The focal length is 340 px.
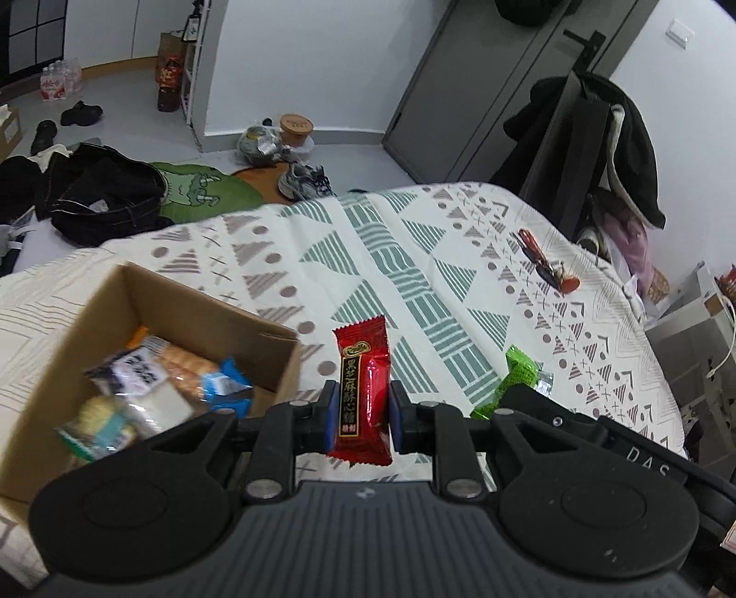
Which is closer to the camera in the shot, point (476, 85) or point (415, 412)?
point (415, 412)

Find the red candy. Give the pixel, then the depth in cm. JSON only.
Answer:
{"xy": [363, 391], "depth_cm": 13.2}

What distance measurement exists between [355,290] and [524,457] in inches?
13.00

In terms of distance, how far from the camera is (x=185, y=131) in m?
1.17

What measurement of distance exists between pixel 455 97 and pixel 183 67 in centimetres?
119.8

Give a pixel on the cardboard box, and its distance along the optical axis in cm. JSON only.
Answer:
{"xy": [192, 312], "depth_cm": 22.5}

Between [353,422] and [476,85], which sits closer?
[353,422]

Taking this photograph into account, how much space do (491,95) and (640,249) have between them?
838mm

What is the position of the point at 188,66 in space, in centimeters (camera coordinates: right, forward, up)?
(-74.3, 104.0, 101.6)

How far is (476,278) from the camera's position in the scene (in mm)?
473

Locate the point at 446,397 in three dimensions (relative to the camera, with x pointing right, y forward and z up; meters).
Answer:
(0.086, 0.343, -0.096)

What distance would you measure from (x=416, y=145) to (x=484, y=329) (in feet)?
4.30

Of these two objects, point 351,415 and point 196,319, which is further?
point 196,319

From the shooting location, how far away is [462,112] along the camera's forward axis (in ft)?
3.99

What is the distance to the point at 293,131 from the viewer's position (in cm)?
113.5

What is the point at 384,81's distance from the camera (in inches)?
50.67

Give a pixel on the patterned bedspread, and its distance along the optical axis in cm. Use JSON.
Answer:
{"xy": [413, 257], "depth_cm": 45.3}

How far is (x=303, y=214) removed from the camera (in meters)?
0.42

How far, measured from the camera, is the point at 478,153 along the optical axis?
1226 millimetres

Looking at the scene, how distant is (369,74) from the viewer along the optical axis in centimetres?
122.4
